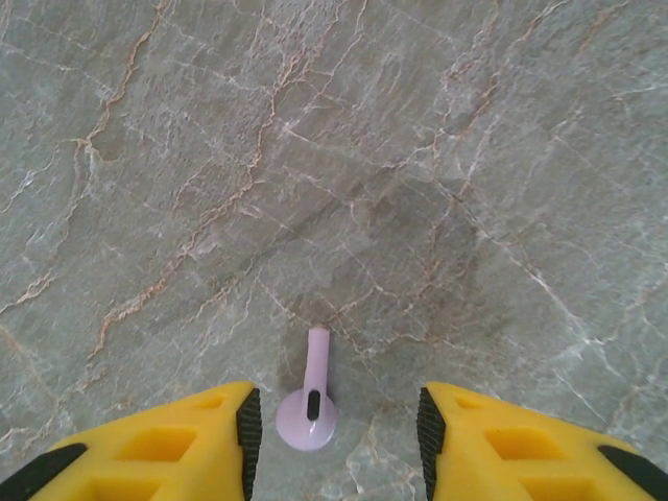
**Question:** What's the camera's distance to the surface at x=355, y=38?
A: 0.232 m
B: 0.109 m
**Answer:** B

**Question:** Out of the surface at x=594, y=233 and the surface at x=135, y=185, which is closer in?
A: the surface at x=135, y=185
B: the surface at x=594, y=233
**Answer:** B

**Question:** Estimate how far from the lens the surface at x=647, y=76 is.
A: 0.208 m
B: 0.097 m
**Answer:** B

